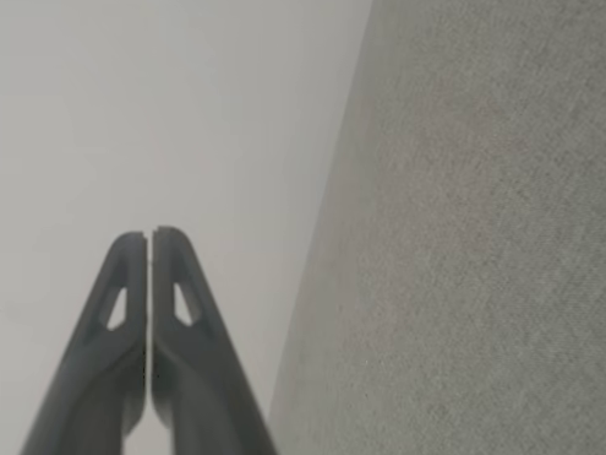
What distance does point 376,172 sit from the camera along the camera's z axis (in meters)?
0.384

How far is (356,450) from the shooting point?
411 millimetres

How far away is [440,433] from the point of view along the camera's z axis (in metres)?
0.306

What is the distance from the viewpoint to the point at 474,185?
0.275 metres

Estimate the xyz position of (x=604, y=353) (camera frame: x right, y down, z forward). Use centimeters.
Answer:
(8.6, 3.6, 21.1)

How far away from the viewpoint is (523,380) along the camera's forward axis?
0.248m

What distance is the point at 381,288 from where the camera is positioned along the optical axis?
37.5 centimetres

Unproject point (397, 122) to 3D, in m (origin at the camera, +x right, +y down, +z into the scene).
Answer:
(0.050, -0.059, 0.353)

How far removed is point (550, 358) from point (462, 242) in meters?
0.065

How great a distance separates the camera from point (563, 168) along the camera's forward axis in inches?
8.72

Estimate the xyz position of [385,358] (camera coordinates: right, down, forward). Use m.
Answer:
(0.042, 0.071, 0.368)

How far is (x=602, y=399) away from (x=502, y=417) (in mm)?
54

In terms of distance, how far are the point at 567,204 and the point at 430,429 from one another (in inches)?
5.48

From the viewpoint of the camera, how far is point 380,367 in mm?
375

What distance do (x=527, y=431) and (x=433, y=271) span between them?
8.2cm

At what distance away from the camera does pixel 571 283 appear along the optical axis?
0.730 ft
